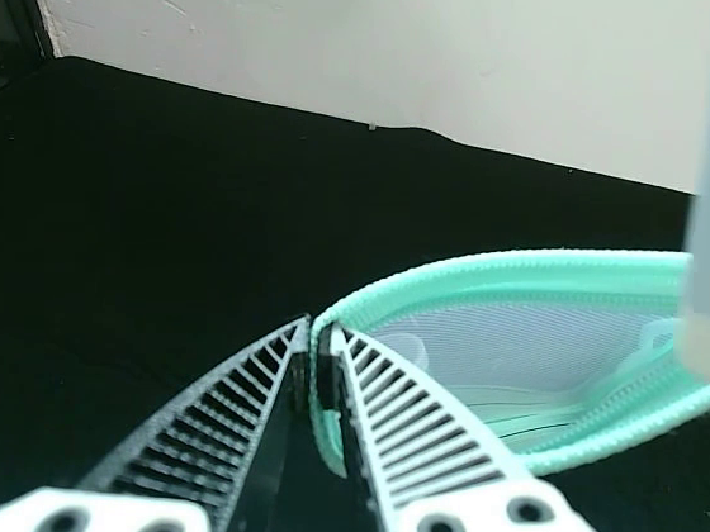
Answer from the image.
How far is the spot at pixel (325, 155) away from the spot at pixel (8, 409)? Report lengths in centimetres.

34.5

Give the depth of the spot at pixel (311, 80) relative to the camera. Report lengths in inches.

25.4

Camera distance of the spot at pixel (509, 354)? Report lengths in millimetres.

181

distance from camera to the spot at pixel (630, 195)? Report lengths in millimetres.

555

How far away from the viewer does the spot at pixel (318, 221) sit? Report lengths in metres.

0.511

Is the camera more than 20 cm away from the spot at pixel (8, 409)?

yes

